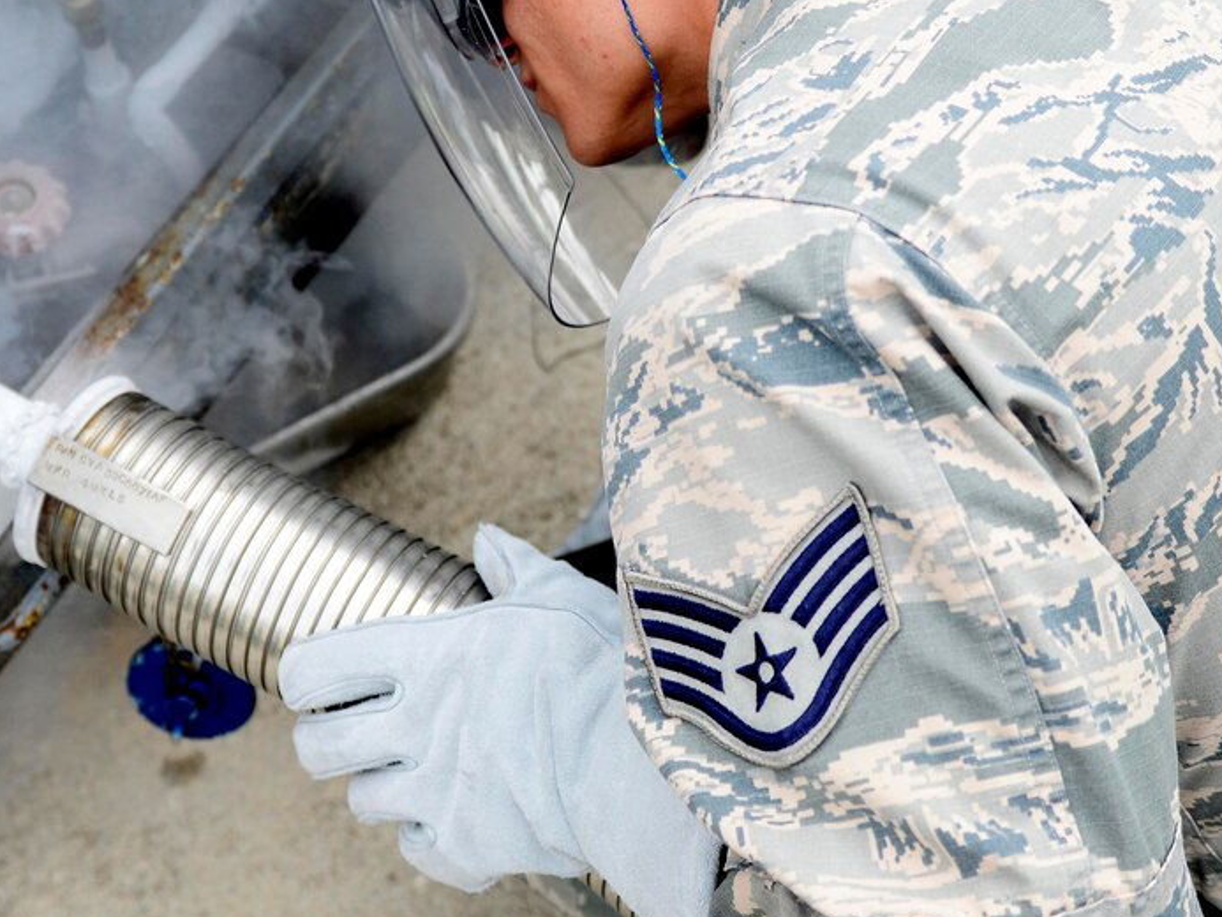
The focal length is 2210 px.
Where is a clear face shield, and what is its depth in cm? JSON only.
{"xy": [478, 78], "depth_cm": 122.6}
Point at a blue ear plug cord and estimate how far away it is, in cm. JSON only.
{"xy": [637, 39], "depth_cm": 108.3}
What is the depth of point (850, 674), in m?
0.86
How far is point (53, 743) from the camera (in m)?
1.58
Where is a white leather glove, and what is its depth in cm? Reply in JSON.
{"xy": [506, 739], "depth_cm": 108.4}
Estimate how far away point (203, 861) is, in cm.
152.4
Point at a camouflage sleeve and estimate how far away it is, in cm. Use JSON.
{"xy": [896, 693], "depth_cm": 85.5}
